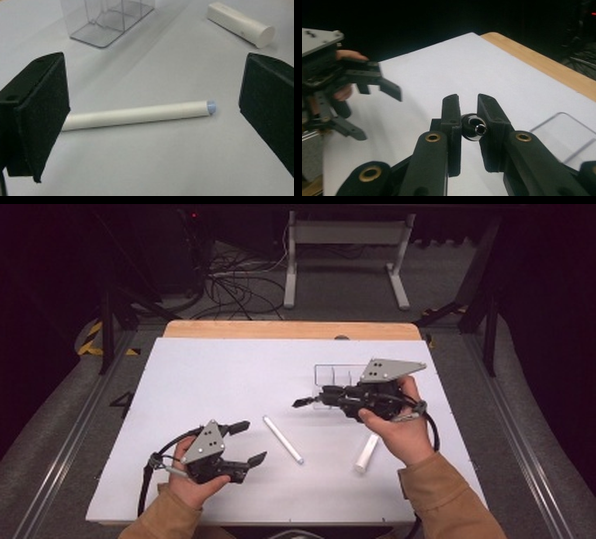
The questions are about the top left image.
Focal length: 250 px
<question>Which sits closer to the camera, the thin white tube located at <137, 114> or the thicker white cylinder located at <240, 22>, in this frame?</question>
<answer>The thin white tube.</answer>
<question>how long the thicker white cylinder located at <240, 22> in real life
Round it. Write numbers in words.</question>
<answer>Nine centimetres.</answer>
